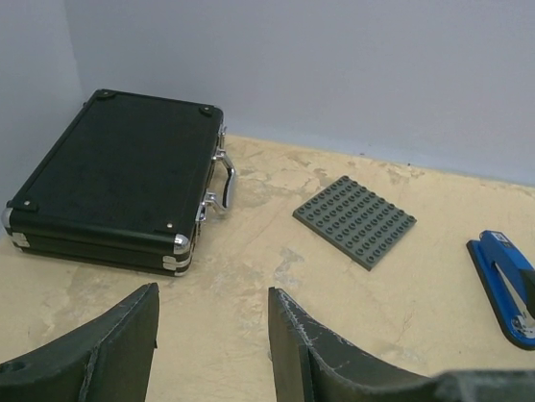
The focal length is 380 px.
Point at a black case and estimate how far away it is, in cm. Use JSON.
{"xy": [117, 196], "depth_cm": 42.6}
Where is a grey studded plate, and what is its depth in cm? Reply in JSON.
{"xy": [363, 225], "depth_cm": 51.1}
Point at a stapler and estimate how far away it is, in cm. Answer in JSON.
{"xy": [506, 273], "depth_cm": 43.9}
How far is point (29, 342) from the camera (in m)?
0.36
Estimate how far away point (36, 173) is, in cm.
44.0
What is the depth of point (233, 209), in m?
0.52
